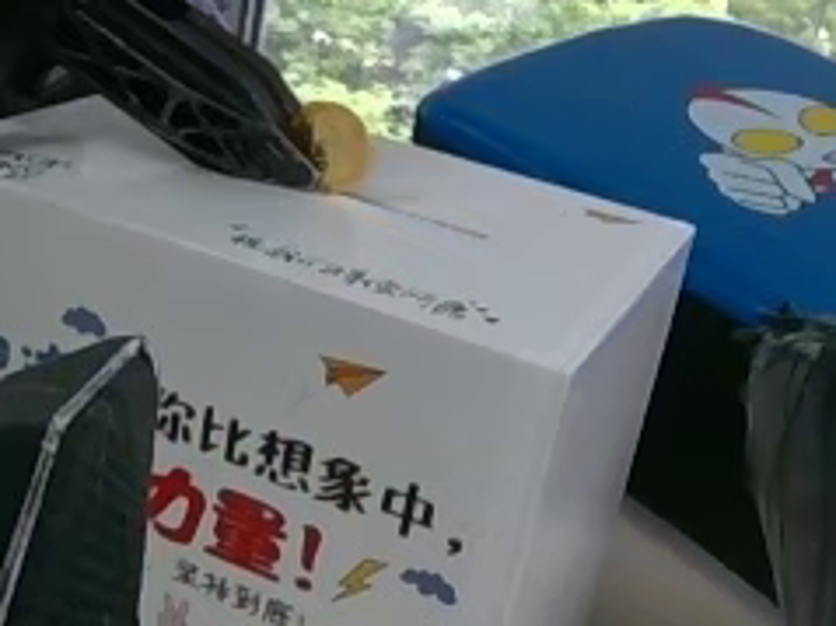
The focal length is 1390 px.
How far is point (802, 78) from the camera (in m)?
0.570
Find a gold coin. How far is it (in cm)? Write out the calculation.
Position in the image: (341, 138)
Edge pixels: (331, 104), (351, 185)
Size in pixels = √((351 − 331)² + (185 − 104)²) = 83 px
Real size ≈ 2.1 cm
Distance = focal length × real size / size in pixels = 1390 × 2.1 / 83 = 35.2 cm
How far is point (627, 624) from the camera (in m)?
0.420
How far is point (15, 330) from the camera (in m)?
0.309
